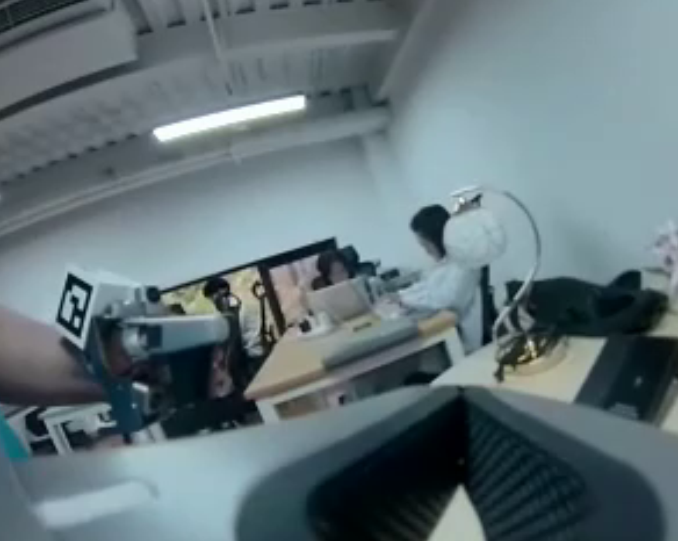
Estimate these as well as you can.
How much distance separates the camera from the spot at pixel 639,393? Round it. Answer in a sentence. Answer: The spot at pixel 639,393 has a depth from the camera of 0.3 metres.
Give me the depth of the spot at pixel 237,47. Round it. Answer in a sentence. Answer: The distance from the camera to the spot at pixel 237,47 is 2.2 metres.
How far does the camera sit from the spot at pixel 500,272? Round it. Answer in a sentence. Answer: The spot at pixel 500,272 sits 2.2 metres from the camera.
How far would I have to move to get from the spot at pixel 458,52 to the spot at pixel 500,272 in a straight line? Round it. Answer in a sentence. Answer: The segment joining the spot at pixel 458,52 and the spot at pixel 500,272 has a length of 1.5 metres.
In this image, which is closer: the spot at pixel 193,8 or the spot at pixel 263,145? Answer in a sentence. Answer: The nearer to the camera, of the spot at pixel 193,8 and the spot at pixel 263,145, is the spot at pixel 193,8.
